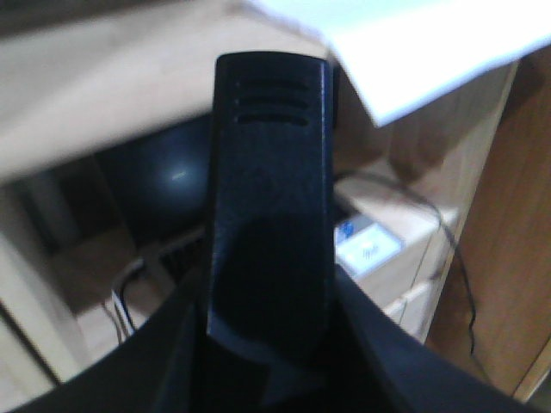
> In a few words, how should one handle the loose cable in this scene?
Gently, without pulling or snagging it.
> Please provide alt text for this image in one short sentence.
A black gripper extends in front of light wooden furniture holding a dark screen and cables.
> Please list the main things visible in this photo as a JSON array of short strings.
["black gripper", "wooden desk or shelving", "white sheet", "dark screen", "black cables", "small blue and white item"]
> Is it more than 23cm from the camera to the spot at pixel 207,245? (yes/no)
no
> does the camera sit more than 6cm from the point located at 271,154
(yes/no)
yes
